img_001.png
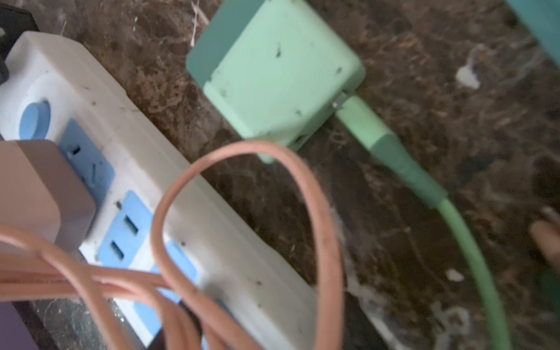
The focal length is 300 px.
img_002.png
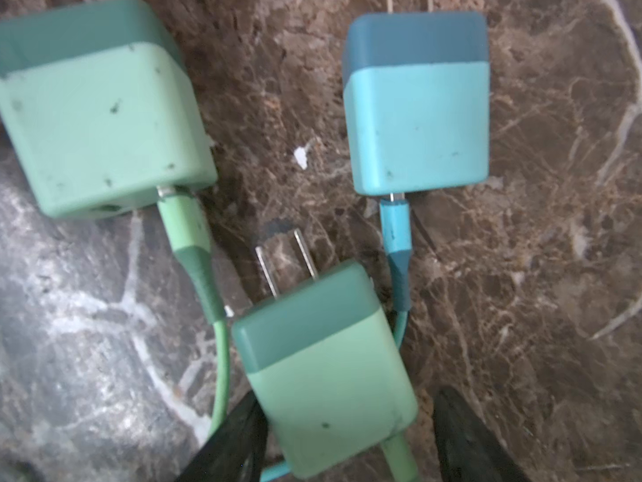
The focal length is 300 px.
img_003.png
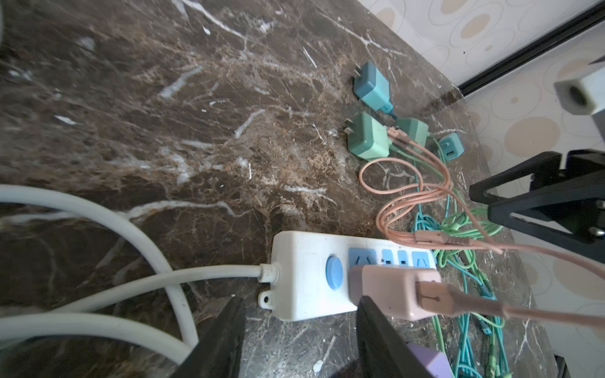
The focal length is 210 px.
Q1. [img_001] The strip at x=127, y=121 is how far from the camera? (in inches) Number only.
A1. 4.7

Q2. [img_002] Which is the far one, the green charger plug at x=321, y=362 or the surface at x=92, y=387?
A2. surface at x=92, y=387

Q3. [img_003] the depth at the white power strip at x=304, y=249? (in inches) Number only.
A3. 5.5

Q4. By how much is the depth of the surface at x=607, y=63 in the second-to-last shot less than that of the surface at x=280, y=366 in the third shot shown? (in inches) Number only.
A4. 1.2

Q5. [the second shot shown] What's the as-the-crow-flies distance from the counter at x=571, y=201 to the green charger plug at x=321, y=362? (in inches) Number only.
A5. 4.6

